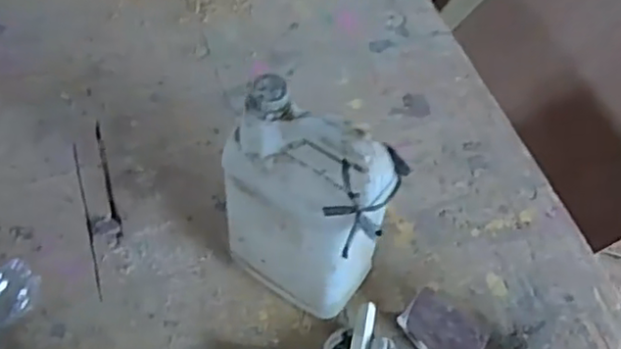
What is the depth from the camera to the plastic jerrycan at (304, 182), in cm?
74.7
